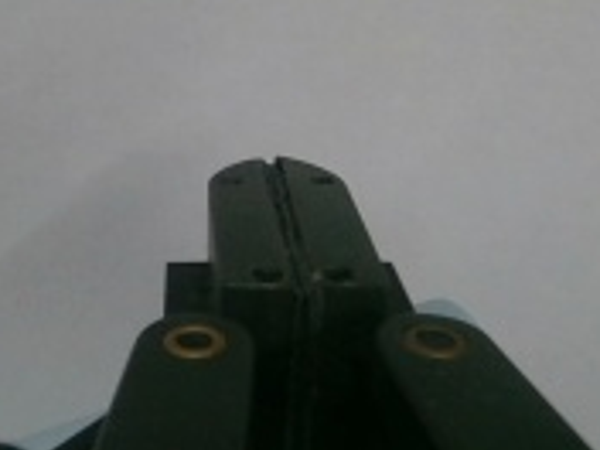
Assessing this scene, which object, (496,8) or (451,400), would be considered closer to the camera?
(451,400)

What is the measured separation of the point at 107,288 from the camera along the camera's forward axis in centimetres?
12.2

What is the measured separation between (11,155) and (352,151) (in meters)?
0.062

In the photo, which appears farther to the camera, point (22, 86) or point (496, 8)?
point (496, 8)

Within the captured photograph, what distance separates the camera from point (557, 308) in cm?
13.7

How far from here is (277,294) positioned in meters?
0.079

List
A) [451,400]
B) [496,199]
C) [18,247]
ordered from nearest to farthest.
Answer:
1. [451,400]
2. [18,247]
3. [496,199]

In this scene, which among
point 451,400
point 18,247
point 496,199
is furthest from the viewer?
point 496,199

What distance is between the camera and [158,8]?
0.470 ft

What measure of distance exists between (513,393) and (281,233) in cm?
3.2

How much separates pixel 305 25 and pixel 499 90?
4.0cm

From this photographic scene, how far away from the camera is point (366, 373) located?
0.255ft

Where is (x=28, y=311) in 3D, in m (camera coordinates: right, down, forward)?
(-0.045, 0.014, 0.118)

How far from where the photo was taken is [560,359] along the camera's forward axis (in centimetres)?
13.4

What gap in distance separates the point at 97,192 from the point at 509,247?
74mm

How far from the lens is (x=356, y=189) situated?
137 millimetres

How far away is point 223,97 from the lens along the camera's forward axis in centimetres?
13.9

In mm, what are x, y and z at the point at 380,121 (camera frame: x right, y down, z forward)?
(15, -20, 144)

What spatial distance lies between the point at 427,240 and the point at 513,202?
0.019 meters

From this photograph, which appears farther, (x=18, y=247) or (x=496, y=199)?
(x=496, y=199)

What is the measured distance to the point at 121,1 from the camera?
142 mm

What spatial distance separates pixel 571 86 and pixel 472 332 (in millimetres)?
94

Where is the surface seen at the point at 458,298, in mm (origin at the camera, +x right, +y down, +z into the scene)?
(27, 12, 134)
